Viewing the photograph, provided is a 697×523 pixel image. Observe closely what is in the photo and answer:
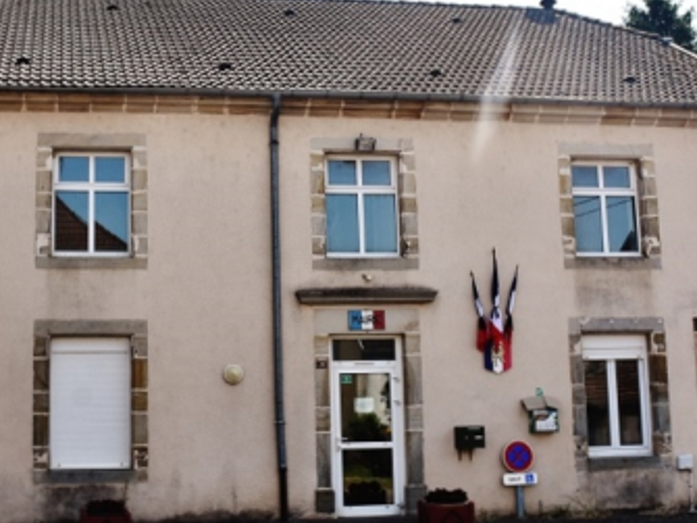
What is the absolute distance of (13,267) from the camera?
44.3 feet

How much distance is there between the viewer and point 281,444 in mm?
13802

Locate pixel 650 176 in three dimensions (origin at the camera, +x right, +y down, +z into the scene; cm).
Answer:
(401, -115, 1568)

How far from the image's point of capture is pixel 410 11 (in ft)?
61.6

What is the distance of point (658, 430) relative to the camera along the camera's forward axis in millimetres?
15186

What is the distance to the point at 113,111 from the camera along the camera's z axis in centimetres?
1407

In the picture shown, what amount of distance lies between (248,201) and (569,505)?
551cm

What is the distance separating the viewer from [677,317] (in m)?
15.5

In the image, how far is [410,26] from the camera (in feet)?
58.8

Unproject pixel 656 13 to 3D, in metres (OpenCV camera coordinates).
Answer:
(8.58, -6.94, 32.69)

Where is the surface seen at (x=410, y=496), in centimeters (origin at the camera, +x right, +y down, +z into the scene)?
(75, 287, 1428)

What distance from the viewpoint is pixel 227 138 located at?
566 inches

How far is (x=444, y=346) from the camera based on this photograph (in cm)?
1456

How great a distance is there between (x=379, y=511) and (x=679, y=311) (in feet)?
15.7

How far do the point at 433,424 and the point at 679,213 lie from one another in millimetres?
4451

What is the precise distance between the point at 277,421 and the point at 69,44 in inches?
230

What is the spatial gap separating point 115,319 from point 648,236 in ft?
23.2

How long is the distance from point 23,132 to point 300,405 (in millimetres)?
4741
